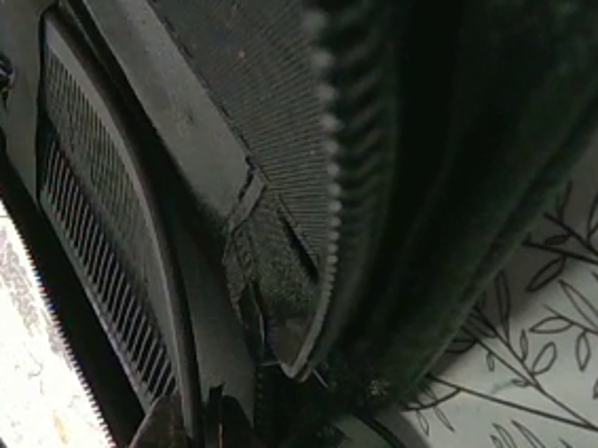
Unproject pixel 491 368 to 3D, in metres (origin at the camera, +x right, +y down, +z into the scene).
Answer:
(0.022, 0.017, 0.100)

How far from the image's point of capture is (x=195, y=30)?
0.375 feet

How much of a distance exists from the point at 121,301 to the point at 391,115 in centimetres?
11.5

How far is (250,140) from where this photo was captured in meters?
0.112

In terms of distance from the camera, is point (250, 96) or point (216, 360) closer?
point (250, 96)

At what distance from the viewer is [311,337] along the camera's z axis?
0.372 feet

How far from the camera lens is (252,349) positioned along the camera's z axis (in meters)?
0.137

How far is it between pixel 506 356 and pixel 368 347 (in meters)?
0.019

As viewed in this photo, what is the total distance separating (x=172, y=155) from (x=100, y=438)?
18.9cm

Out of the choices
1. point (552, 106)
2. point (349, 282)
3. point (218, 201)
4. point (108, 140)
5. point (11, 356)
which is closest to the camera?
point (552, 106)

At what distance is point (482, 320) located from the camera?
0.323ft

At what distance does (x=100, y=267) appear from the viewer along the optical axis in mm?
187

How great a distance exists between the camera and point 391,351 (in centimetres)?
10.5

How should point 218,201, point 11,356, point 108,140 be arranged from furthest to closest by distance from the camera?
1. point 11,356
2. point 108,140
3. point 218,201

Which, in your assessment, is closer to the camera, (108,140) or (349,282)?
(349,282)

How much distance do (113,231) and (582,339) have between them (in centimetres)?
11.2

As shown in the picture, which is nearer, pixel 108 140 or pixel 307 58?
pixel 307 58

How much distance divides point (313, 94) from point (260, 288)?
0.173 feet

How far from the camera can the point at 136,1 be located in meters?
0.132

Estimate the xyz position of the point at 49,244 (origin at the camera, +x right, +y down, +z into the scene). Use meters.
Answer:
(-0.065, 0.005, 0.211)

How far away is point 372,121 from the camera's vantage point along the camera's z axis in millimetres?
80

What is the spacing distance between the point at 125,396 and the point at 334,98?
12.7 centimetres

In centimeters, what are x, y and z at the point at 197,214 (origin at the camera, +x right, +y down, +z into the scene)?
(-1.8, -0.2, 14.3)
